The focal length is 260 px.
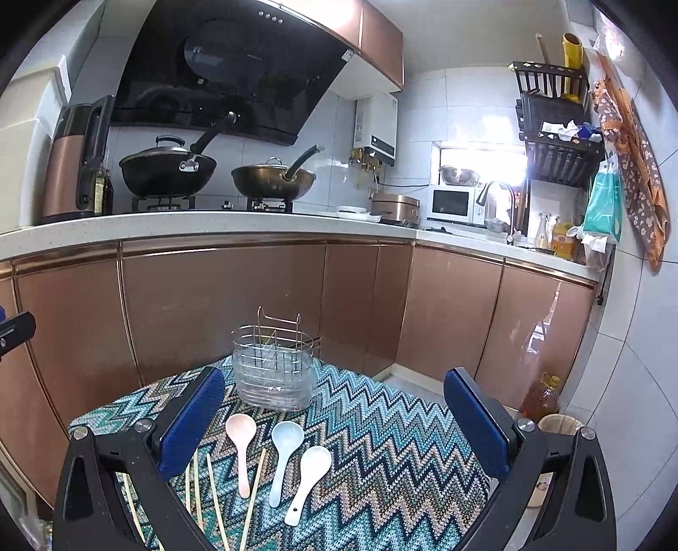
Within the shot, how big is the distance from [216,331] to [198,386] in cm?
53.1

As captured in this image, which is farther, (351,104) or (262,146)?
(351,104)

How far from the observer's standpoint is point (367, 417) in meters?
0.440

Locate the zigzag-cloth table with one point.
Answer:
(382,466)

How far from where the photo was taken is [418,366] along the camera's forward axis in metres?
1.290

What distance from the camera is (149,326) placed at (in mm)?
440

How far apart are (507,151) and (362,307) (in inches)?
55.04

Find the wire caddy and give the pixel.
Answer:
(276,369)

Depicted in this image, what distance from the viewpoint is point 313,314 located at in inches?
31.87

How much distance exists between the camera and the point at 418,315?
4.089 ft

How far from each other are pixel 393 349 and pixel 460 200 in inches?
40.68

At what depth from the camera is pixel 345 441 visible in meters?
0.377

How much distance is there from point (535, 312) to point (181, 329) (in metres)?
1.226

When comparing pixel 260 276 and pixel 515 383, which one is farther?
pixel 515 383

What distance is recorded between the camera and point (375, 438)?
1.268ft

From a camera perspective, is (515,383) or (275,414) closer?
(275,414)

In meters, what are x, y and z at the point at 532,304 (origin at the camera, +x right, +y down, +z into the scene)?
(0.822, 0.039, 0.858)

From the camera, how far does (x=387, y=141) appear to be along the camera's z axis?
1.531m

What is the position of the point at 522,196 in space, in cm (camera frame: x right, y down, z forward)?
(113.2, -60.0, 119.2)
